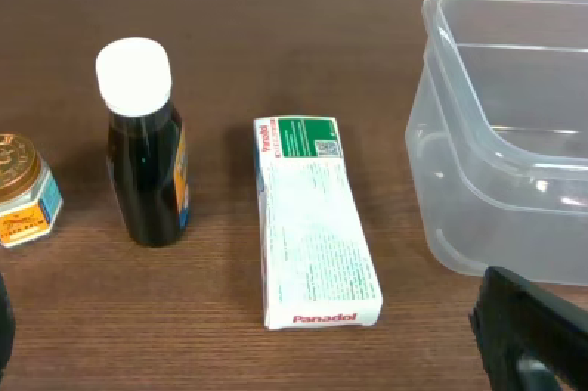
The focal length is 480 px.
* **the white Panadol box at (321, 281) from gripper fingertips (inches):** 5.3
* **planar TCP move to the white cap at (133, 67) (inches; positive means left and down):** 1.8, -0.3
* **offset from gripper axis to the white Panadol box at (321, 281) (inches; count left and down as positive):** -1.3, 3.5
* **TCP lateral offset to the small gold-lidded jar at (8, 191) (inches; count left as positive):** 4.5
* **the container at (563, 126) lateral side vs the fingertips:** right
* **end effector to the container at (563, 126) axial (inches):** 8.7
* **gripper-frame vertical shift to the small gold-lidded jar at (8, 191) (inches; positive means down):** 2.2
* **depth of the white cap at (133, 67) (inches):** 7.7
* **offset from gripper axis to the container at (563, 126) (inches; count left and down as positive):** -8.4, 2.7
